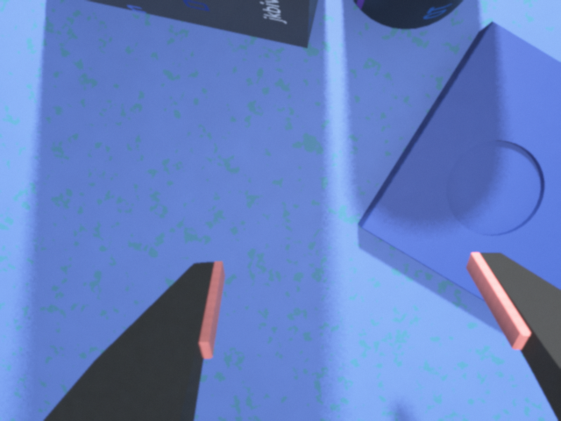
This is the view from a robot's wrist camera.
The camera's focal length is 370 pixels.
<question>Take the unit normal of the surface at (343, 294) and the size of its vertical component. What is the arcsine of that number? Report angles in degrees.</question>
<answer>90 deg</answer>
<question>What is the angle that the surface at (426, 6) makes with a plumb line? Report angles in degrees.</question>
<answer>0 deg</answer>
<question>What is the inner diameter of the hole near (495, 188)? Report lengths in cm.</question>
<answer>4.7 cm</answer>
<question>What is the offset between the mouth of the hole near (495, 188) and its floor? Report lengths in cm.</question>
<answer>0.3 cm</answer>
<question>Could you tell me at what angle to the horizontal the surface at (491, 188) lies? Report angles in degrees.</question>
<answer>0 deg</answer>
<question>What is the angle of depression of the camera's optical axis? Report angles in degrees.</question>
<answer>83 deg</answer>
